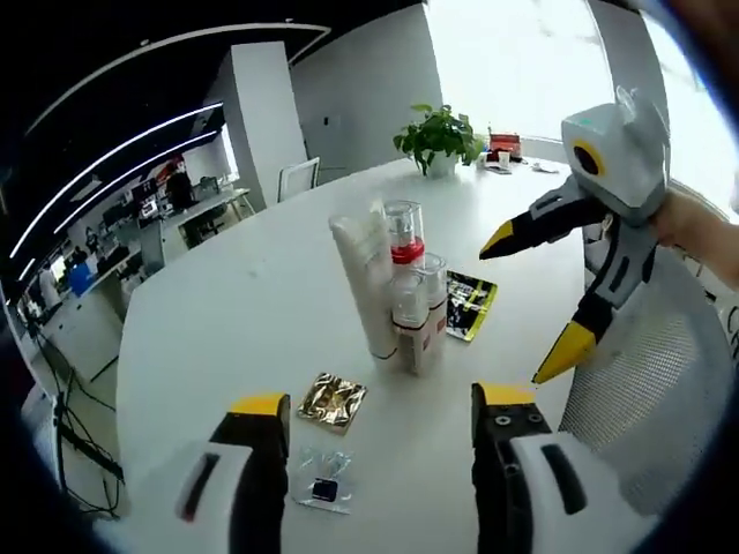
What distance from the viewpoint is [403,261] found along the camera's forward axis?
219 millimetres

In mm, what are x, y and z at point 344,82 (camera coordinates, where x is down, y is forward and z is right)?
(-2513, 2406, -386)

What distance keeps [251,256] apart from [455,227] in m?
0.534

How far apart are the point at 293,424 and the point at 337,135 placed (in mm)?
3470

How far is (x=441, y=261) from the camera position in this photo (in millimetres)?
212

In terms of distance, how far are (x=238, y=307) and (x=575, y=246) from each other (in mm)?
709

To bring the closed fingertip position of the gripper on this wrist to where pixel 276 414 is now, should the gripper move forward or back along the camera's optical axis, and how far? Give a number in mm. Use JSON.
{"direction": "back", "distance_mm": 45}

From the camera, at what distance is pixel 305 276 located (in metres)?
0.465

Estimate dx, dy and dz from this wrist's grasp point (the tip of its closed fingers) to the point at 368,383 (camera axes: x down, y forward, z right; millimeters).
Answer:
(69, 129, -4)

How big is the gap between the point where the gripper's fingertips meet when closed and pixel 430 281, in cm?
10.6

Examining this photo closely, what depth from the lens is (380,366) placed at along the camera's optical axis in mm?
258

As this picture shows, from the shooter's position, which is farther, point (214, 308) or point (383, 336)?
point (214, 308)

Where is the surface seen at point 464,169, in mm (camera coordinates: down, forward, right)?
(-539, 1083, 455)

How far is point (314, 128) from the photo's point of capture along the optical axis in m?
3.078

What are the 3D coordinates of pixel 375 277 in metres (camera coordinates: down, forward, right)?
(0.001, 0.192, 0.001)

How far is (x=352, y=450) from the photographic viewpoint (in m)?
0.189

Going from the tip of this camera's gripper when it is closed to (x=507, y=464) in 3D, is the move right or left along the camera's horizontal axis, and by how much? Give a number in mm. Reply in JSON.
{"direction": "right", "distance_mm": 39}

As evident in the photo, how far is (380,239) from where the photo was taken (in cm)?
19.3

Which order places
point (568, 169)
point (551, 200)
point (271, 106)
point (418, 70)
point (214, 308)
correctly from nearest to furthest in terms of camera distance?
1. point (551, 200)
2. point (214, 308)
3. point (568, 169)
4. point (418, 70)
5. point (271, 106)

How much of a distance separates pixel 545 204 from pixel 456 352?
0.620 feet

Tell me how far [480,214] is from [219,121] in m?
5.660

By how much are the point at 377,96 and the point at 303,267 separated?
281.4cm

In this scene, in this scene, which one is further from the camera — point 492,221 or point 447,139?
point 447,139

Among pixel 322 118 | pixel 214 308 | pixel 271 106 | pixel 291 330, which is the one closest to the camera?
pixel 291 330

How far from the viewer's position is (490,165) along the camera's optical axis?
1131 millimetres

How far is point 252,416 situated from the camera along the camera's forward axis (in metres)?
0.076

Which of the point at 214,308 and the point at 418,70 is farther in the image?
the point at 418,70
